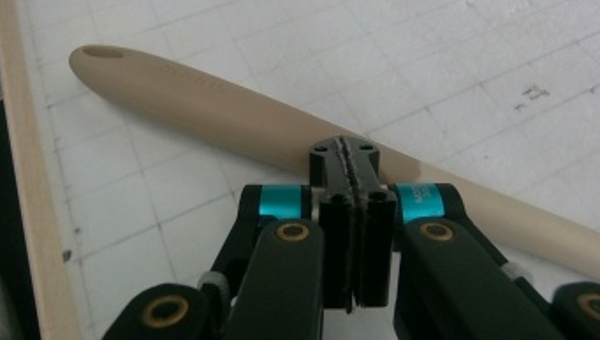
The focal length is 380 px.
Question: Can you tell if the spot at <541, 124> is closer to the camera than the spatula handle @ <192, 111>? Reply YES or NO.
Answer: NO

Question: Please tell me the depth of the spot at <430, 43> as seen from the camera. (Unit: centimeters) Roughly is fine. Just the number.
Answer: 15

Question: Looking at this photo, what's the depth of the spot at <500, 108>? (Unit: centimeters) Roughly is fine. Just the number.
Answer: 13

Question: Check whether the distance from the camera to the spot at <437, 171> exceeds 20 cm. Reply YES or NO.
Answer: NO

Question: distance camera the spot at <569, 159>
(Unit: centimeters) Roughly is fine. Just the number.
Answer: 12

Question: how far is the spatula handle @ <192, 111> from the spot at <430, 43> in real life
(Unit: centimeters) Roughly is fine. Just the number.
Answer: 9

